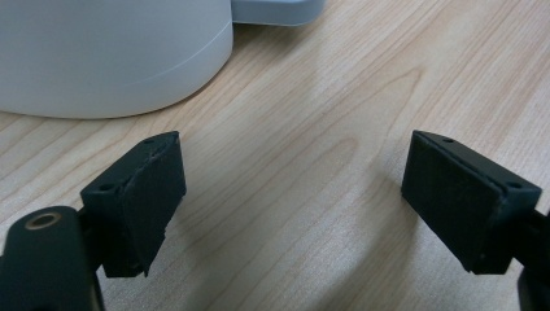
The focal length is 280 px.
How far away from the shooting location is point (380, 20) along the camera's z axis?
5.46 inches

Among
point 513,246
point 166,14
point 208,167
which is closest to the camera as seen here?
point 513,246

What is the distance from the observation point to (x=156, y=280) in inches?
3.49

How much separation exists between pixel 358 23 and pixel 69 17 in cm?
11.8

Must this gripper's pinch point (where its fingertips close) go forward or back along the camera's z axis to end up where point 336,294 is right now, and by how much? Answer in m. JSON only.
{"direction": "back", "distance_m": 0.025}

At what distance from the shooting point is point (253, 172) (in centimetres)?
10.4

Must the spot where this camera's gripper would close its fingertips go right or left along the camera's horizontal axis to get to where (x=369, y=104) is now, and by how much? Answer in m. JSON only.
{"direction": "right", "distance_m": 0.029}

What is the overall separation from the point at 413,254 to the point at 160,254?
8.4cm

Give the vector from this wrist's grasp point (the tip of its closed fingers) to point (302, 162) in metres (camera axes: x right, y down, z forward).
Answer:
(0.000, -0.004, -0.006)

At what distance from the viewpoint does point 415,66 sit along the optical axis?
0.415 feet

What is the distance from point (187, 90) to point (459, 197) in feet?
0.32

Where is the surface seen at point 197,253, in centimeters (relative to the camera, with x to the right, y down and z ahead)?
(-2.5, 3.2, 9.2)

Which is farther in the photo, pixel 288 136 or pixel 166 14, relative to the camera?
pixel 288 136

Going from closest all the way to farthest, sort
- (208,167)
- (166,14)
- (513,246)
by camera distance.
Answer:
1. (513,246)
2. (166,14)
3. (208,167)

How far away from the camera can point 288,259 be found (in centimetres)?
9.2

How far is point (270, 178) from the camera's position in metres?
0.10

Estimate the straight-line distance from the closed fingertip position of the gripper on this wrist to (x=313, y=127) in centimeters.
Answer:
1.8

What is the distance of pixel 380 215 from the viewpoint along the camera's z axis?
0.322ft

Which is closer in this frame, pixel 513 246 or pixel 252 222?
pixel 513 246

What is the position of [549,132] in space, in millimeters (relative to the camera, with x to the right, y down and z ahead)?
(111, -9, 112)

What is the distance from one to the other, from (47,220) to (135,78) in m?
0.05

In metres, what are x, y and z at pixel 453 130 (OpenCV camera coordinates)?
(0.073, -0.010, 0.113)

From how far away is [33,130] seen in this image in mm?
110

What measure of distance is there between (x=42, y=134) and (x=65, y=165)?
1.9cm

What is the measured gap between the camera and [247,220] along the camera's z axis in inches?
3.81
